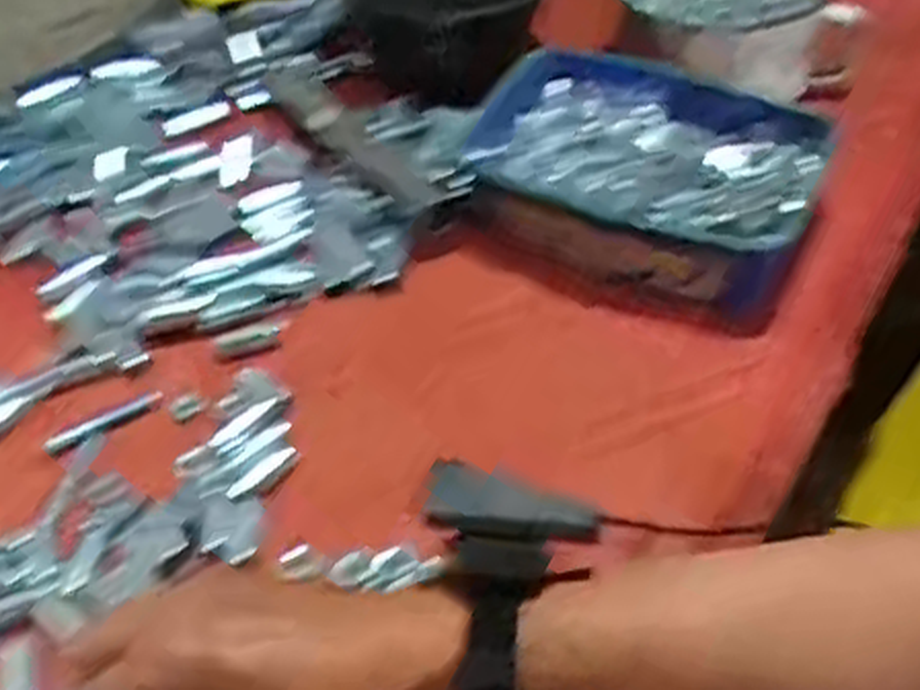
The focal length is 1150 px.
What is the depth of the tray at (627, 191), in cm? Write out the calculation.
Opposite edges: (472, 128), (805, 235)
Real span ≈ 21.5 cm
Span in pixels = √((805 − 472)² + (235 − 128)²) = 350 px
Distance = focal length × real span / span in pixels = 1150 × 21.5 / 350 = 70.6 cm
